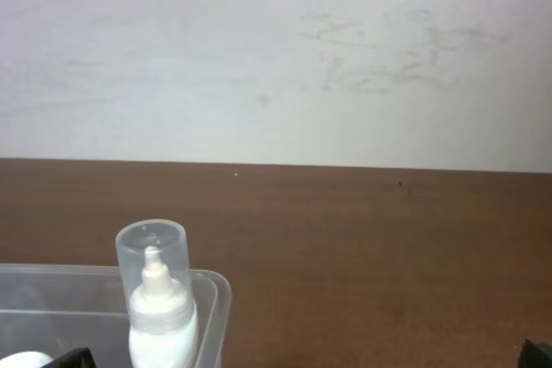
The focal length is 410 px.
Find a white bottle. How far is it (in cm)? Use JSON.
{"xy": [164, 328], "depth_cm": 18.5}
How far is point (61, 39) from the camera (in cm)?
55.7
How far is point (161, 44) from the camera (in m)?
0.553
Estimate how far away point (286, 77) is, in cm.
56.6
